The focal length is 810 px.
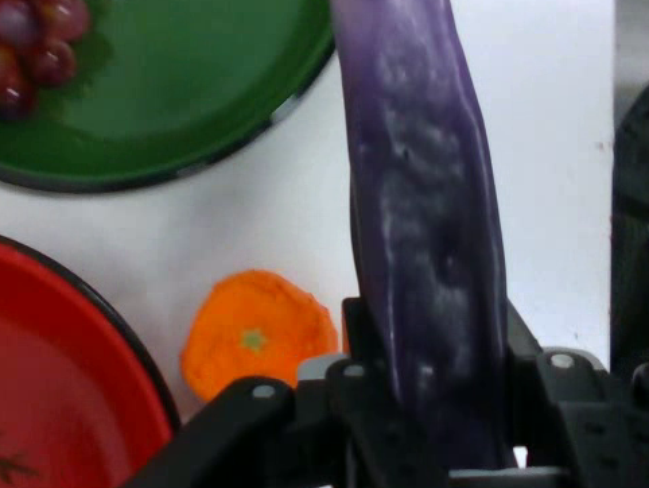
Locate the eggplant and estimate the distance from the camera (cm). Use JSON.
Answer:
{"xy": [426, 236], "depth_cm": 16.2}

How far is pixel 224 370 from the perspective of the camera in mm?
288

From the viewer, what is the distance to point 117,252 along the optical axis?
0.34m

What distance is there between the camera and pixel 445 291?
16.1 cm

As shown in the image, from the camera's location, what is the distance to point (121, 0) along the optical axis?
35.6cm

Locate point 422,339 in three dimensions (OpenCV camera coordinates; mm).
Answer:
(19, 19, 161)

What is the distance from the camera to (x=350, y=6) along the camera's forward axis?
0.17m

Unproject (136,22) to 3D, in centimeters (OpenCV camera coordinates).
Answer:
(-8.2, -9.7, 35.5)

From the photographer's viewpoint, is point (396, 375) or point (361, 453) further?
point (396, 375)

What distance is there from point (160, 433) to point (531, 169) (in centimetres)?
18.6

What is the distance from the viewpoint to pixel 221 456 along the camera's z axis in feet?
0.41

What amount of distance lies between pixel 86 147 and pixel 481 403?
0.762 feet

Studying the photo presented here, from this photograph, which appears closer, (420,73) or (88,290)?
(420,73)

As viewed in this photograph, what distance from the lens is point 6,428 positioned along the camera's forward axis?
12.91 inches

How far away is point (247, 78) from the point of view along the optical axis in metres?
0.34

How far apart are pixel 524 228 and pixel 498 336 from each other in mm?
190

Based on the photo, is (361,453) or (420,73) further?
(420,73)

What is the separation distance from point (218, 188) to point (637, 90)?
66.6 centimetres
